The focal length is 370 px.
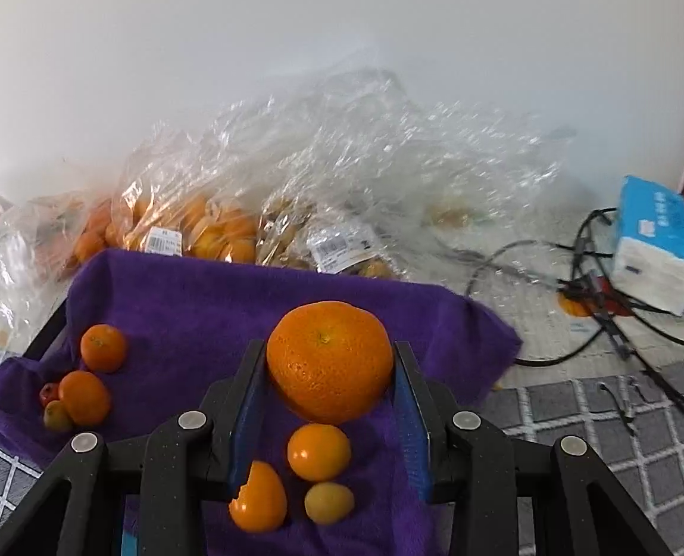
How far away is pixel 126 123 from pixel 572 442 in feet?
1.602

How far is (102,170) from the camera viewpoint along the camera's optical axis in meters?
0.408

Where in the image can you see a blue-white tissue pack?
(656, 254)

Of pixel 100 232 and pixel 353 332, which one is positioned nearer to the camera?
pixel 353 332

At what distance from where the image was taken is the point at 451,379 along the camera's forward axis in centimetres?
19.8

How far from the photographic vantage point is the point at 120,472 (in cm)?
6.1

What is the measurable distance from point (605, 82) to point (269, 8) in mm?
354

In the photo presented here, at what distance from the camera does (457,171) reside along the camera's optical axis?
0.287 metres

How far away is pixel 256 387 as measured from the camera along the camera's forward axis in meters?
0.093

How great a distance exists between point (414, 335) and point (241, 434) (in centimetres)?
18.5

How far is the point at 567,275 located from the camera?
28.7cm

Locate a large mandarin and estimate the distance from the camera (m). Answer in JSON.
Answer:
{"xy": [330, 360], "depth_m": 0.100}

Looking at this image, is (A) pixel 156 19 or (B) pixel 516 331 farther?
(A) pixel 156 19

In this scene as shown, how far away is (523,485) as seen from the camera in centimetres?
6.6

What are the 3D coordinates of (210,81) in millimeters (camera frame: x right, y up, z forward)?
(-137, 205, 327)

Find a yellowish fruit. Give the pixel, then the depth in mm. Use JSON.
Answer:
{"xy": [330, 503], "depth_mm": 162}

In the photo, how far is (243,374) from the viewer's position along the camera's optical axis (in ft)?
0.316

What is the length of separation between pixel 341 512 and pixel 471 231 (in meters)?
0.249

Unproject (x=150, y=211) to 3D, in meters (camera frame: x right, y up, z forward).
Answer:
(-0.202, 0.069, 0.346)

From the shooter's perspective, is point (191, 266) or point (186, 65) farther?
point (186, 65)
